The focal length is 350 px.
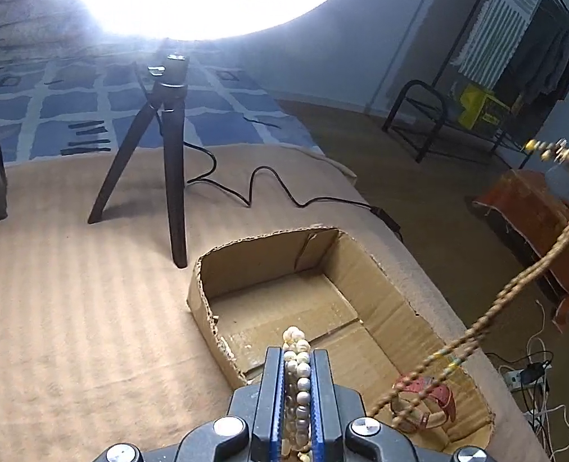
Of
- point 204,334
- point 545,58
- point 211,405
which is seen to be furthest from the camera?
point 545,58

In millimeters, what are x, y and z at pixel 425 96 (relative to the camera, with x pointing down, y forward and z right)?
(-876, 1964, 883)

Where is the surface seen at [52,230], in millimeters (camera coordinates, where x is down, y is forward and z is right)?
(-8, 318, -254)

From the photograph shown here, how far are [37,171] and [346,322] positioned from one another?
1.412ft

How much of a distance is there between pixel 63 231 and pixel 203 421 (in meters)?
0.25

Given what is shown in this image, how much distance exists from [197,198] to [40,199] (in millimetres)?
202

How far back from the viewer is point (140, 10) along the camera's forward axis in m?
0.21

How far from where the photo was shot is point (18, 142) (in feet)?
1.39

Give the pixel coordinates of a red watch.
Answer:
(428, 403)

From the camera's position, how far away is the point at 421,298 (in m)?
0.42

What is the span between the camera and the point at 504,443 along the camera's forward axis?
281 millimetres

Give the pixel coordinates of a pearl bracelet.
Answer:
(300,383)

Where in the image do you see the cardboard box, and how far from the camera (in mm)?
[407,314], 306 mm

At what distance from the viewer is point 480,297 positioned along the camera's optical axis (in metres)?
1.04

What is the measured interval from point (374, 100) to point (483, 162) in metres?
1.04

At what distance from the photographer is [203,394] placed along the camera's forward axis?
24.6 cm

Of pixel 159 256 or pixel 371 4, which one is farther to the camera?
pixel 371 4

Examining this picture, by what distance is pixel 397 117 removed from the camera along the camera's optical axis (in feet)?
6.98

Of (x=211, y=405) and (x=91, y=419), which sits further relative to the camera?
(x=211, y=405)

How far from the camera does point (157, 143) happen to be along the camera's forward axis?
51.9 centimetres
